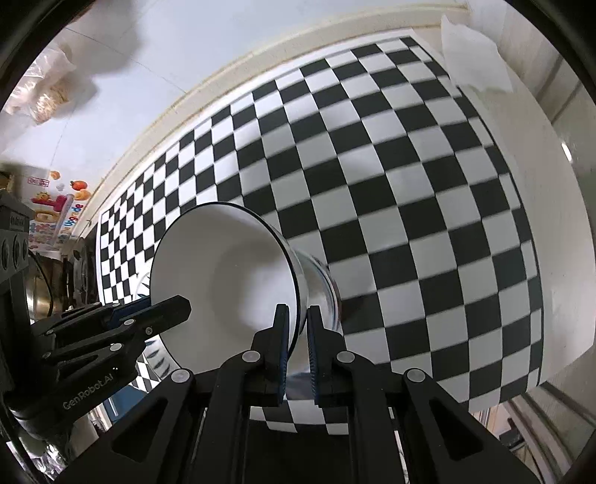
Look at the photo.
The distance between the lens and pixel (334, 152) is 23.7 centimetres.
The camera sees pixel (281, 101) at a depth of 27.1 centimetres.
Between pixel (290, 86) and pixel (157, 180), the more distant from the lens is pixel (157, 180).
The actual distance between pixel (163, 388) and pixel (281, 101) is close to 33.5 centimetres.
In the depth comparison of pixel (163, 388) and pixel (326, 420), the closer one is pixel (163, 388).
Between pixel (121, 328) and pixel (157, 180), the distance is 37.2 centimetres.
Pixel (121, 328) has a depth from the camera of 9.4 centimetres.
